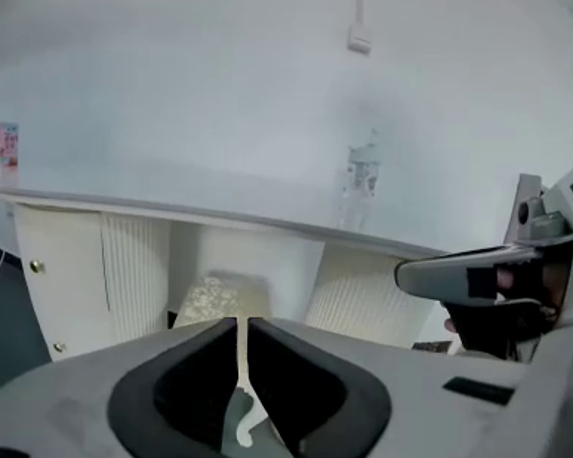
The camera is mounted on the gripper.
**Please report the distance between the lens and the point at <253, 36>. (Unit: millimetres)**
635 mm.

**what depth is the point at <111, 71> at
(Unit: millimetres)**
580 mm.

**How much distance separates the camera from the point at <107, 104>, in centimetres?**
61.6 cm.

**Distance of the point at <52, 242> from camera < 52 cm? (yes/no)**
Yes.

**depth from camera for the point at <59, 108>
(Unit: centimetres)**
57.2 cm.

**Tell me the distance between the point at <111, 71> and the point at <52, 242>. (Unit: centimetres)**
77.5 cm.

